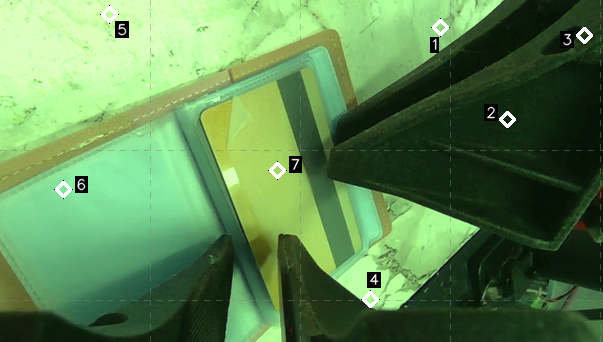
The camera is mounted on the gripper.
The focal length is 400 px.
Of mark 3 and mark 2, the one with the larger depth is mark 2.
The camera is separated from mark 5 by twelve centimetres.
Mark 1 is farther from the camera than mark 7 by eight centimetres.
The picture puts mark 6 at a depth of eleven centimetres.
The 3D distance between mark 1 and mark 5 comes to nineteen centimetres.
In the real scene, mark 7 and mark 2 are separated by eight centimetres, point to point.
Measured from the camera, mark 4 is twenty-two centimetres away.
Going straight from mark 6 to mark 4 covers seventeen centimetres.
